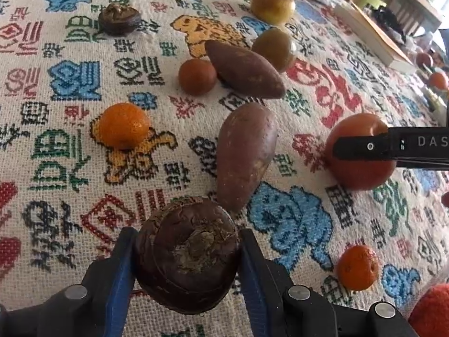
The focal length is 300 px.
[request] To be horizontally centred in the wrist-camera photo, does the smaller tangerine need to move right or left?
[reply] Left
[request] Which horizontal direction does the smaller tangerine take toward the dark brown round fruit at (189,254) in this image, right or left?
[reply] Left
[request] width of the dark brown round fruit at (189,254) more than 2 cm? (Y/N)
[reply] Y
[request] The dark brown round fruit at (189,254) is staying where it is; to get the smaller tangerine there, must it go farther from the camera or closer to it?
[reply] Closer
